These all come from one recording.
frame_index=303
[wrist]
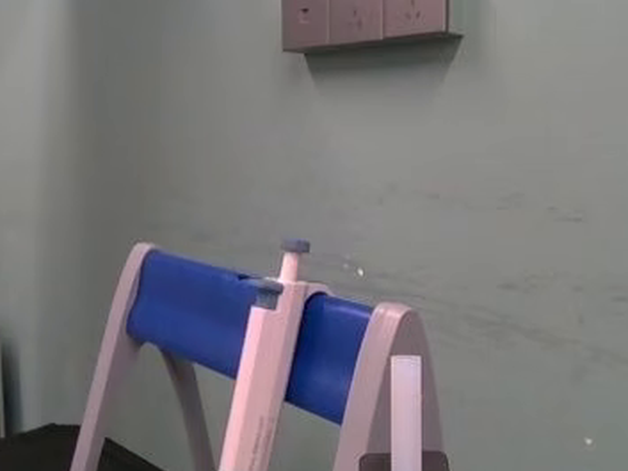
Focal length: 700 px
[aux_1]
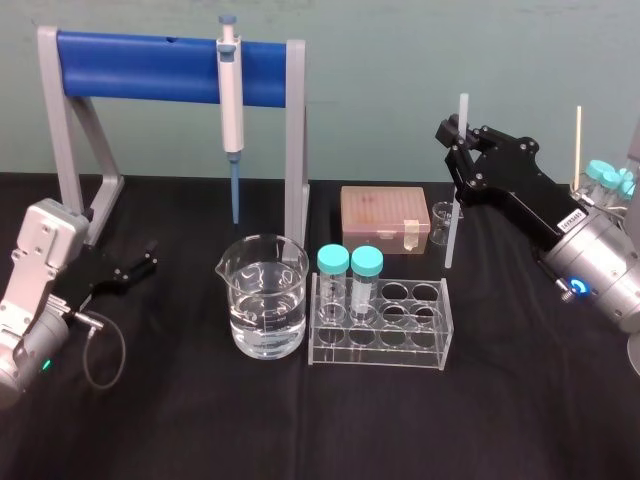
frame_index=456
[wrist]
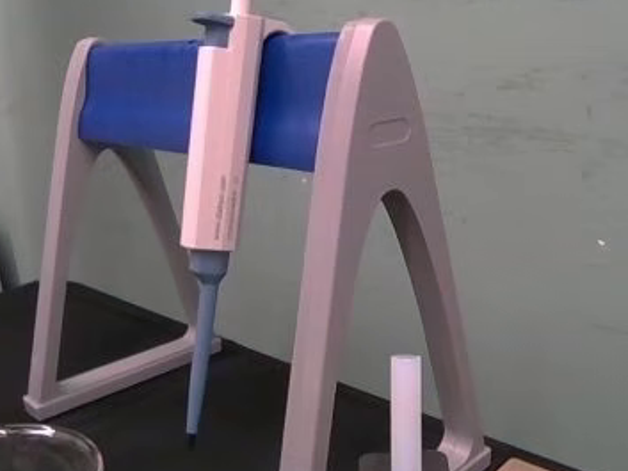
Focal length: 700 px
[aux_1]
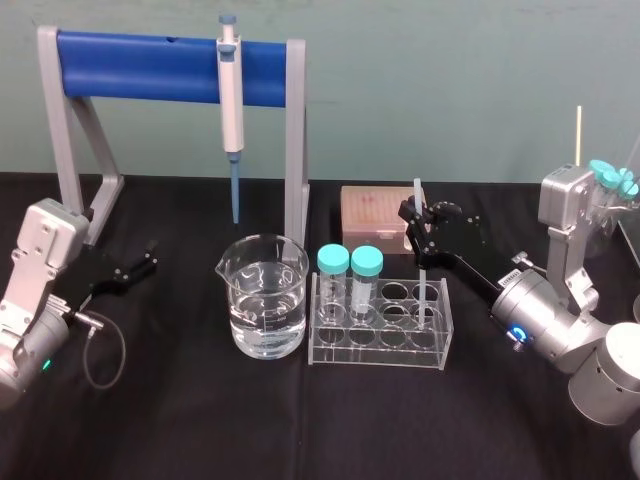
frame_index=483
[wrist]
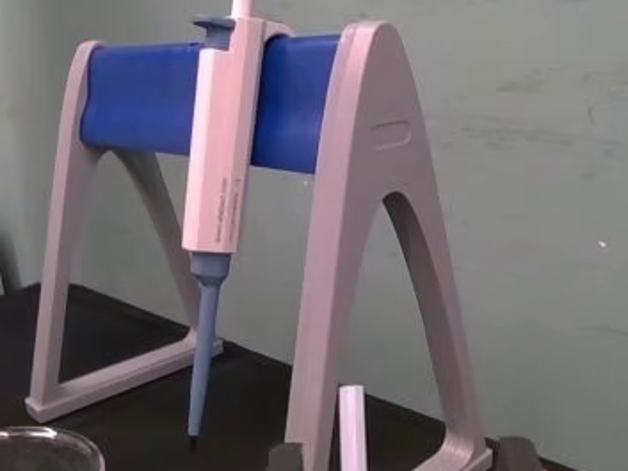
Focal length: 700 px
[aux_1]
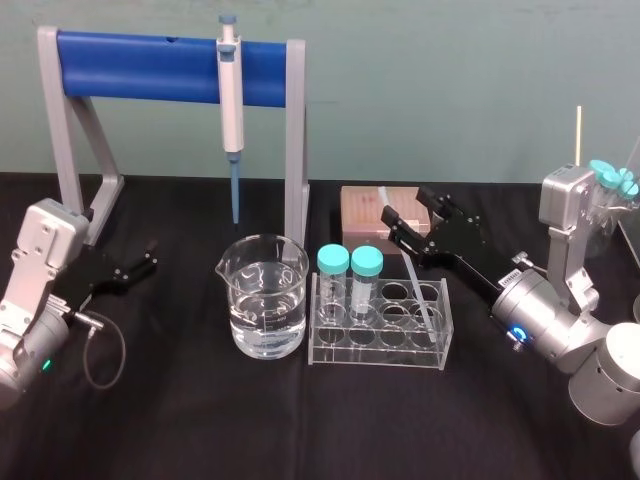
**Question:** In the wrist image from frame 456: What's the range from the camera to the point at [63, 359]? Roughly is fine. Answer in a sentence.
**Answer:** The scene depth at the point at [63, 359] is 25 inches.

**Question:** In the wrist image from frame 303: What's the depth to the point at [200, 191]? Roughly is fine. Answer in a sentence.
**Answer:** The z-distance from the camera to the point at [200, 191] is 45 inches.

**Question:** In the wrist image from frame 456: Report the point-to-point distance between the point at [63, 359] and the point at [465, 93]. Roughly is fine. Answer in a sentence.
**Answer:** The estimated distance from the point at [465, 93] to the point at [63, 359] is 18 inches.

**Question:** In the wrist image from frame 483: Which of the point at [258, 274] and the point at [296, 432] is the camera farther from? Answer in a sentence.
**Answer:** Between the point at [258, 274] and the point at [296, 432], the more distant from the lens is the point at [258, 274].

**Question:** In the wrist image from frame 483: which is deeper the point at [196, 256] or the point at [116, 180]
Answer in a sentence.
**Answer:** Looking at the point at [196, 256] and the point at [116, 180], the one further back is the point at [116, 180].

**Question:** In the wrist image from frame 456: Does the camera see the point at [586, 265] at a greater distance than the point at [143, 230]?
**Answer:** no

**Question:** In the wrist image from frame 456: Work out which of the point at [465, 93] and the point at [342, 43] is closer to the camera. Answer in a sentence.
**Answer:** For the point at [465, 93] versus the point at [342, 43], closer to the camera is the point at [342, 43].

